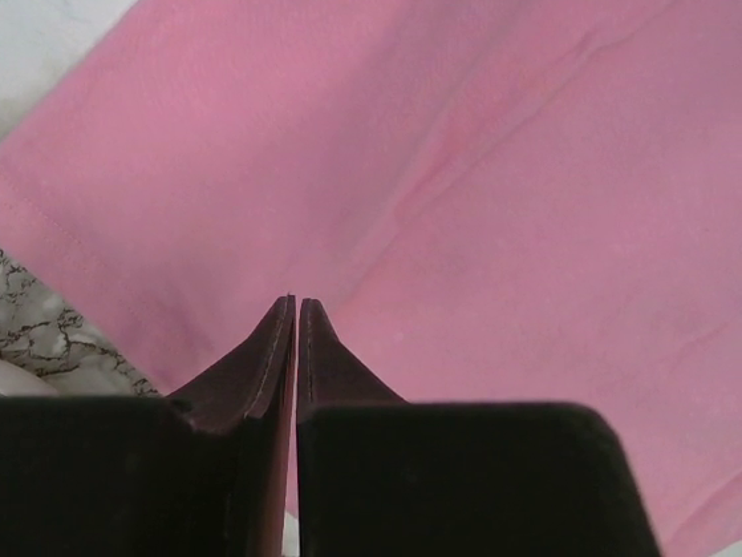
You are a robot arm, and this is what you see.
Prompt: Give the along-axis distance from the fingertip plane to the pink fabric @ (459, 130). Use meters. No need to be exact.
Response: ~0.07 m.

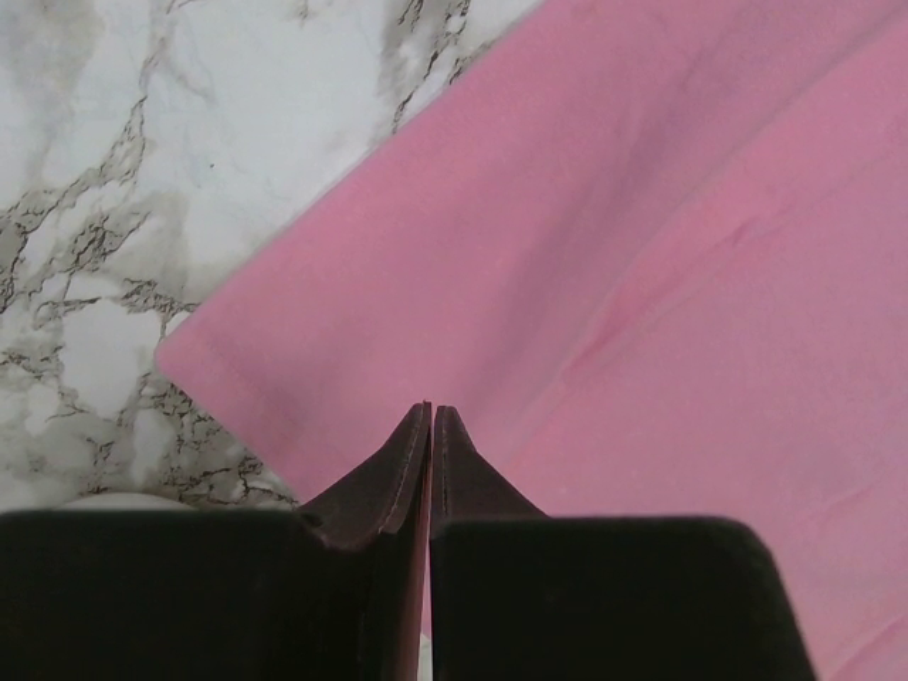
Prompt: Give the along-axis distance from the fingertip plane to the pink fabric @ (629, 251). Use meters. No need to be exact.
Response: ~0.08 m.

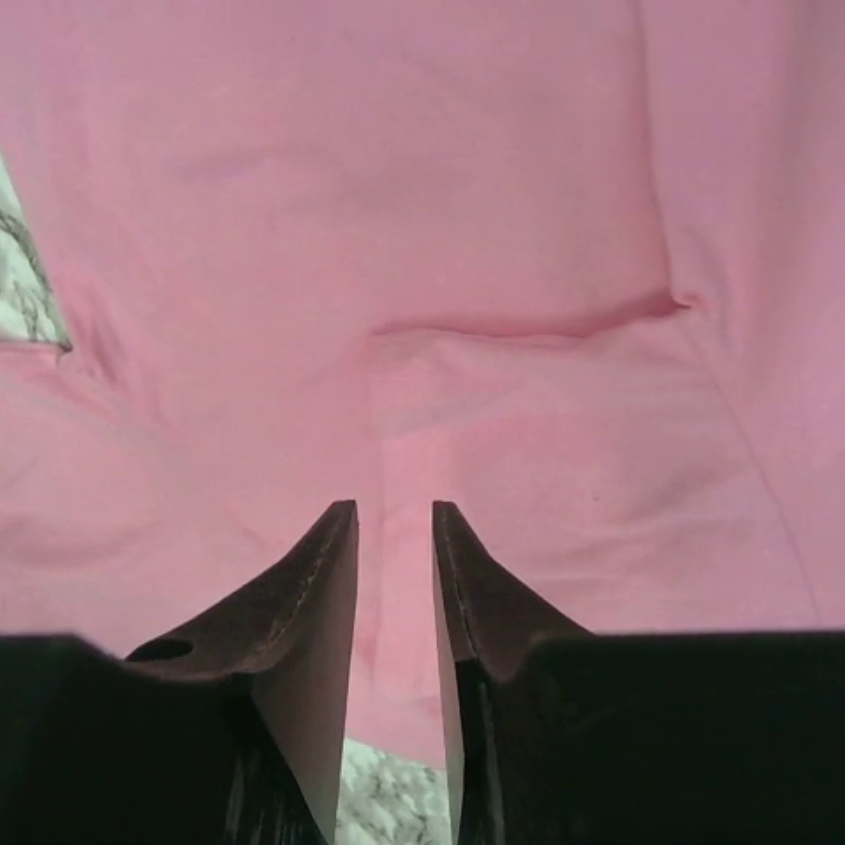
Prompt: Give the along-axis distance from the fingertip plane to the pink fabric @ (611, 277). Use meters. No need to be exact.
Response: ~0.09 m.

